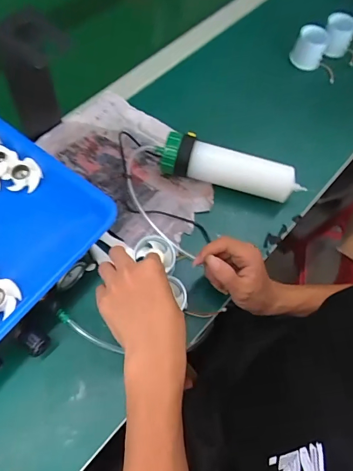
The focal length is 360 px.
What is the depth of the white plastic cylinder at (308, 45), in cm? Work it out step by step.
Opposite edges: (318, 25), (300, 70)
True size ≈ 9.1 cm
Size in pixels = √((318 − 300)² + (70 − 25)²) = 48 px
Depth = focal length × true size / size in pixels = 360 × 9.1 / 48 = 68.2 cm
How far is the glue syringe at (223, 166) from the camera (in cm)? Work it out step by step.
Opposite edges: (157, 153), (306, 189)
True size ≈ 22.9 cm
Size in pixels = √((306 − 157)² + (189 − 153)²) = 153 px
Depth = focal length × true size / size in pixels = 360 × 22.9 / 153 = 53.9 cm
